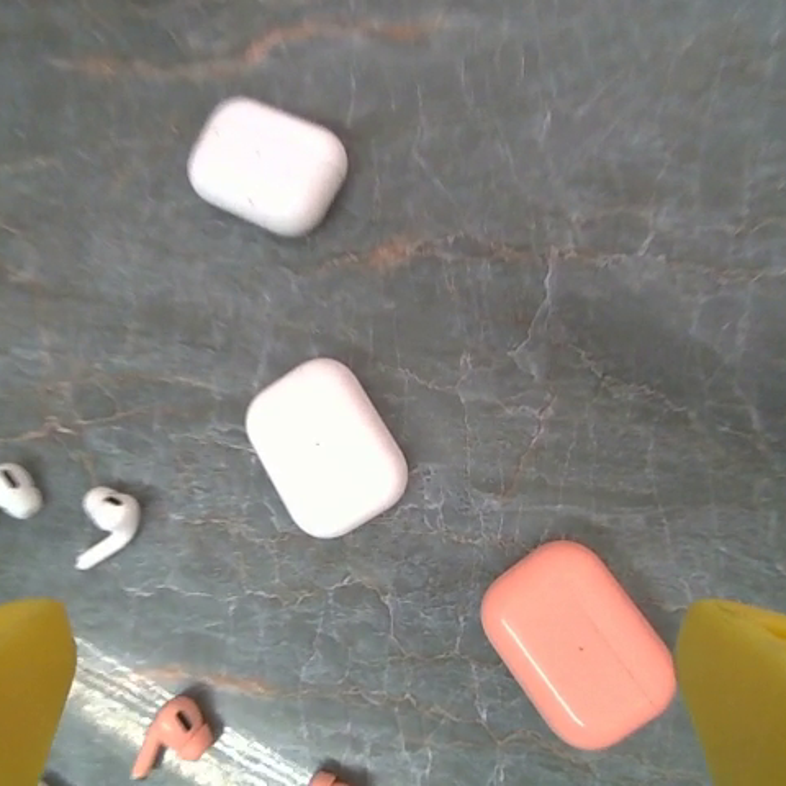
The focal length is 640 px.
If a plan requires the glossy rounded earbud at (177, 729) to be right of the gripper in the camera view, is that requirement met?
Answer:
No
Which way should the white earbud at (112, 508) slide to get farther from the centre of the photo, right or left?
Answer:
Left
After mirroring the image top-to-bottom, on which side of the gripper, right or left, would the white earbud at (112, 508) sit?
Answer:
Left
